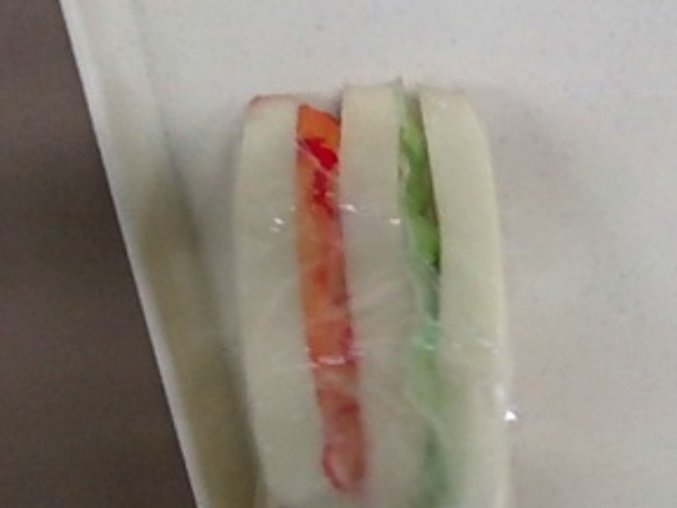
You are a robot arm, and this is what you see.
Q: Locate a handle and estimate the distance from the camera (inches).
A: handle not found
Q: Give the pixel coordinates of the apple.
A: not found
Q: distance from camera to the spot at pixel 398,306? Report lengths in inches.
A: 5.9in
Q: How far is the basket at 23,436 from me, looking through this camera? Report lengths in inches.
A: not found
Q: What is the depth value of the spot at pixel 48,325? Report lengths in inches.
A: 8.8in
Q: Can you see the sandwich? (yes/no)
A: yes
